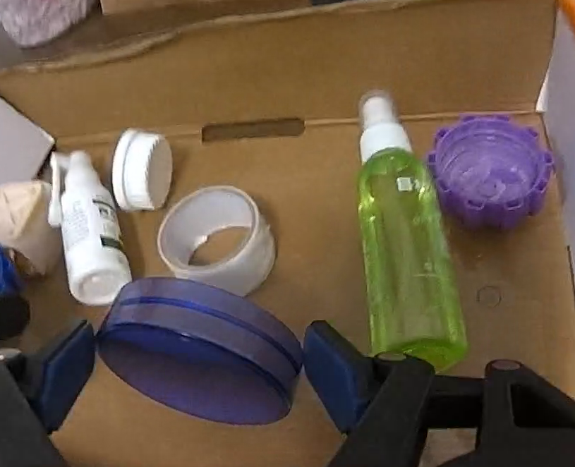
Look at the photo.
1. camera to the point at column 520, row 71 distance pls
About 21.8 cm
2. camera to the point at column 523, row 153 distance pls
About 20.1 cm
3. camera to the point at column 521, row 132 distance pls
About 20.7 cm
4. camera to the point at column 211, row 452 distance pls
About 18.3 cm
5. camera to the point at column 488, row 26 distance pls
About 20.3 cm
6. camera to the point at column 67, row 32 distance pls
About 43.7 cm
